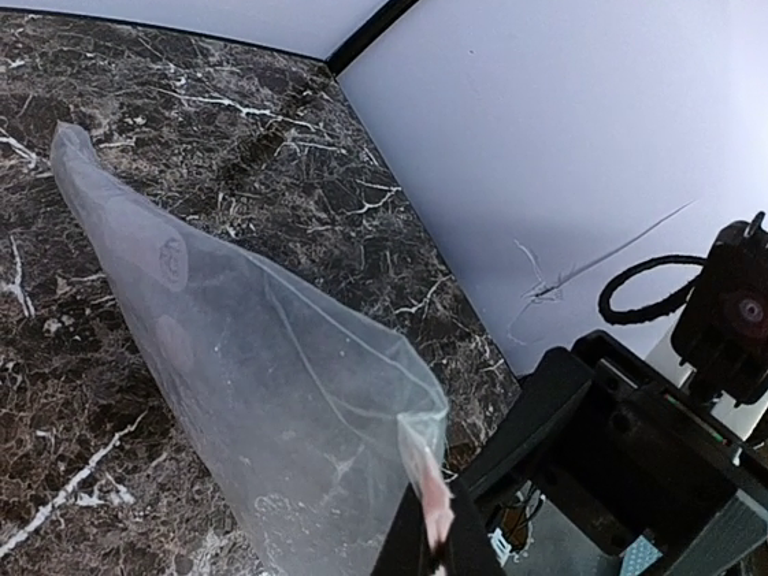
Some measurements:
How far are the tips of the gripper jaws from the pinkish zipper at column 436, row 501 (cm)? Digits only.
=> 1.8
